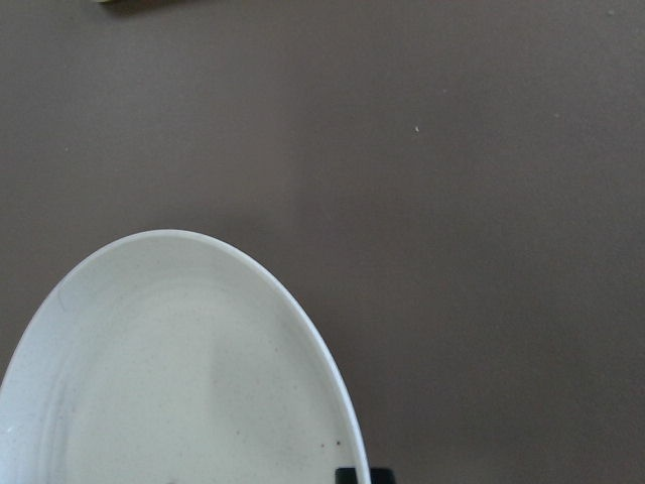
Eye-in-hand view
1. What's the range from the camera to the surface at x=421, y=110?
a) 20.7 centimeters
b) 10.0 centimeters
a
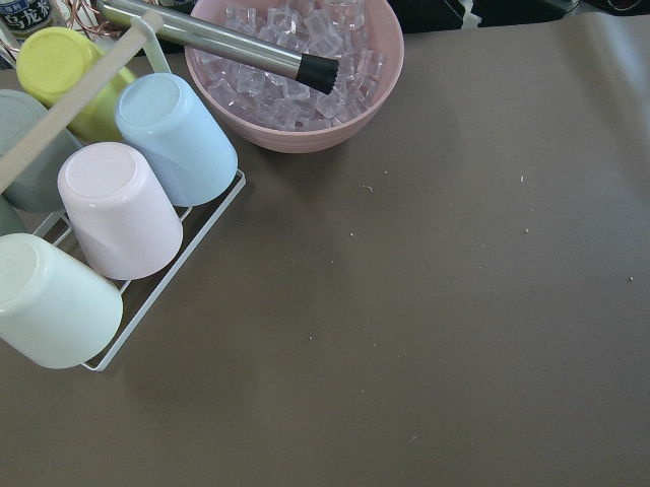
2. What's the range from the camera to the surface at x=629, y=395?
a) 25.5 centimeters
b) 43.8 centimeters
b
